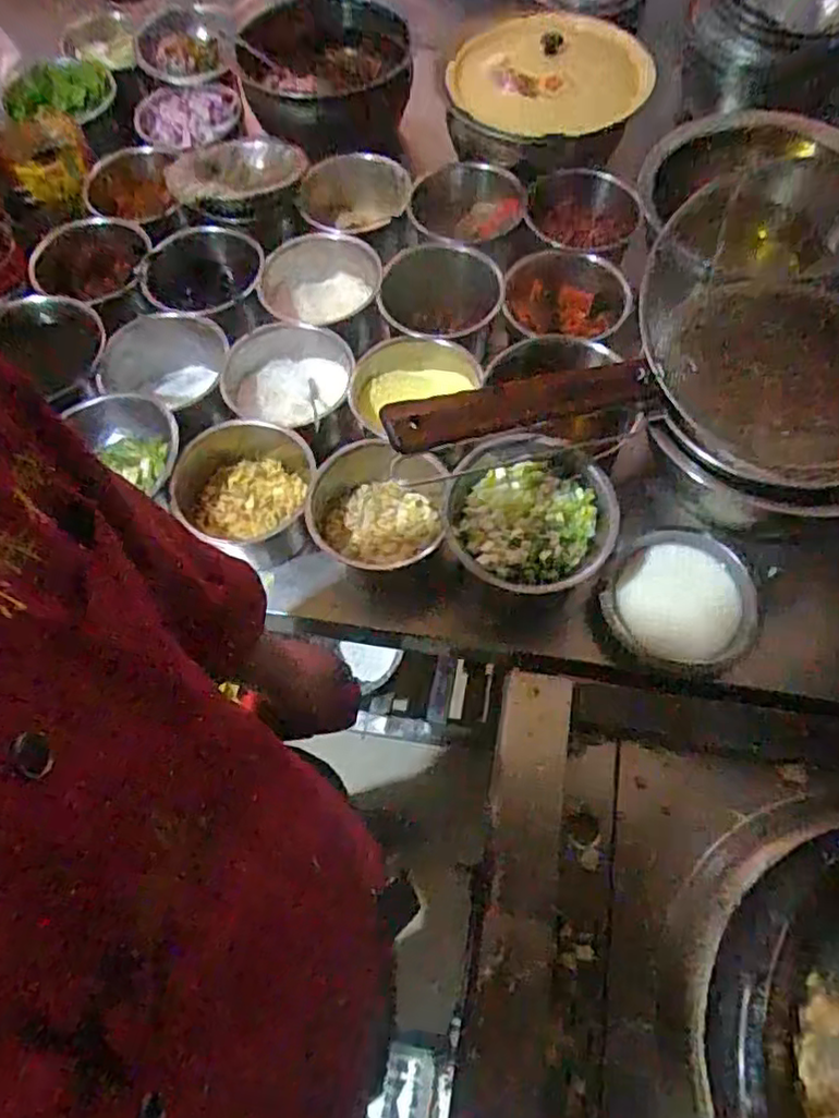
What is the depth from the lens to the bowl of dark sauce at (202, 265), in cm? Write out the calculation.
Edges: (141, 270), (262, 270)
Actual size across the view ≈ 15.8 cm
Apparent size = 262 − 141 = 121 px
Focal length ≈ 730 px
Distance from the camera = focal length × actual size / apparent size = 730 × 15.8 / 121 = 95.3 cm
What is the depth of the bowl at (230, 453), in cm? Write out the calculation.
Edges: (169, 485), (310, 485)
Actual size across the view ≈ 15.9 cm
Apparent size = 310 − 169 = 141 px
Distance from the camera = focal length × actual size / apparent size = 730 × 15.9 / 141 = 82.3 cm
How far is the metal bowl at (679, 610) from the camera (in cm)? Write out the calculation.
Edges: (598, 601), (757, 601)
Actual size across the view ≈ 17.1 cm
Apparent size = 757 − 598 = 159 px
Distance from the camera = focal length × actual size / apparent size = 730 × 17.1 / 159 = 78.5 cm
